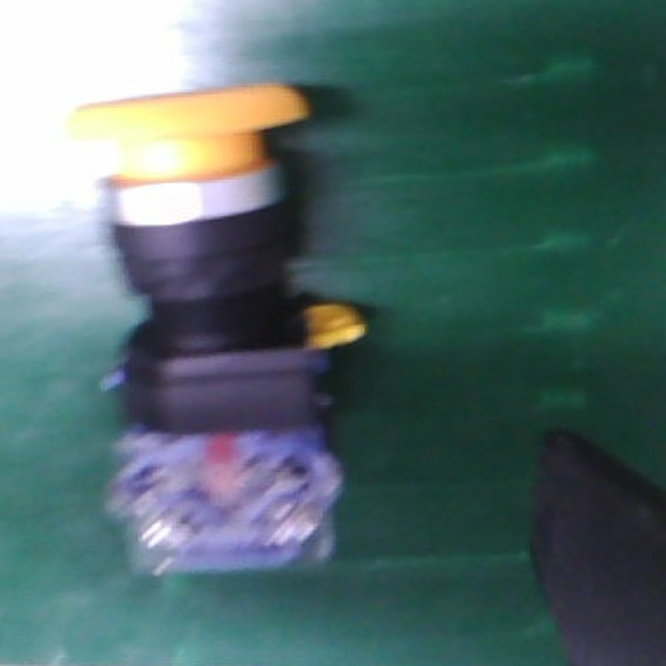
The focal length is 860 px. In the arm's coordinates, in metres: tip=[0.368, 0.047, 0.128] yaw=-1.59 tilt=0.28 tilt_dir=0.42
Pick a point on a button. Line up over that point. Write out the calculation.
Button: pixel (213, 328)
Spot straight below the gripper: (293, 407)
Offset right in the picture ≈ -0.014 m
Offset up in the picture ≈ 0.017 m
Picture right, in the arm's axes = (cos(yaw), sin(yaw)) = (cos(-1.59), sin(-1.59)) = (-0.019, -1.000)
Picture up, in the arm's axes = (-sin(yaw), cos(yaw)) = (1.000, -0.019)
Move = offset right · picture right + offset up · picture up = -0.014 · (-0.019, -1.000) + 0.017 · (1.000, -0.019) = (0.017, 0.014) m
New position = tip + move = (0.368, 0.047) + (0.017, 0.014) = (0.385, 0.061) m
Length of the move = √(0.017² + 0.014²) = 0.022 m
Lined up to begin with (within 0.02 m)? 0.022 ≥ 0.02, so no
